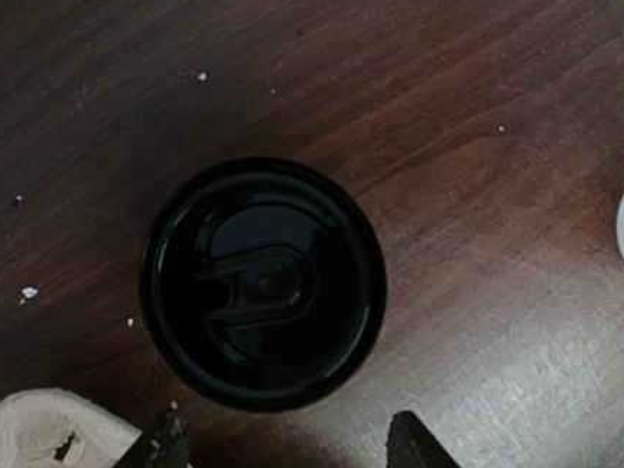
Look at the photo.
Is the closest approach of the TCP's axis to the black lid within 40 mm?
=> Yes
Forward gap along the gripper's axis between gripper tips and the black lid in mm? No need to be exact. Tell me briefly.
=> Looks like 87 mm.
